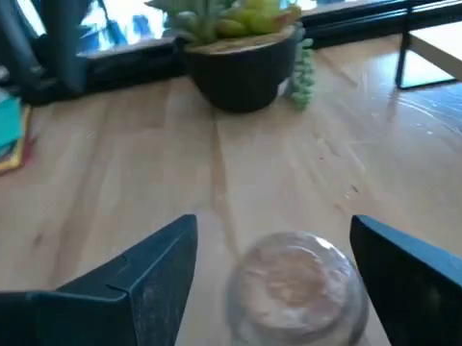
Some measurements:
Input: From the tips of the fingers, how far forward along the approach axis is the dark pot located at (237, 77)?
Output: 0.154 m
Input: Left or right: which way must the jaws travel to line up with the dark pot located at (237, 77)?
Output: left
